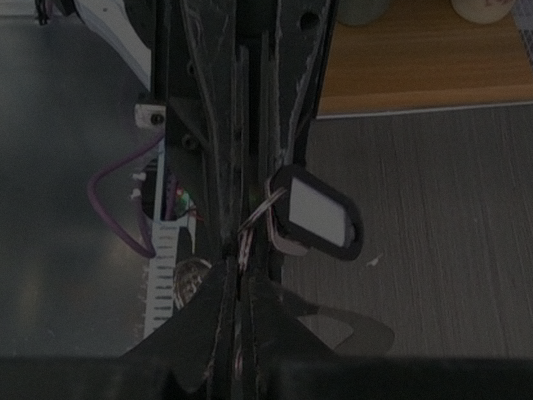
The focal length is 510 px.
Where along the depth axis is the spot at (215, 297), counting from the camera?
Somewhere near 114 mm.
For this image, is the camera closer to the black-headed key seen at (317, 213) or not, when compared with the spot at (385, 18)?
Yes
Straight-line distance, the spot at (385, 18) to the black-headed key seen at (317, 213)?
Best guess: 575 mm.
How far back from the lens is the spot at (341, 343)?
The camera is 510 mm from the spot at (341, 343).
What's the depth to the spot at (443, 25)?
Its depth is about 660 mm.
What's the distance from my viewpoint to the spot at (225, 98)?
163 mm or so.
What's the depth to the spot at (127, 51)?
482 mm from the camera.
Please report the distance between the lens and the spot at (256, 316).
Around 102 mm.
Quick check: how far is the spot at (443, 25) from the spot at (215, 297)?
approx 644 mm
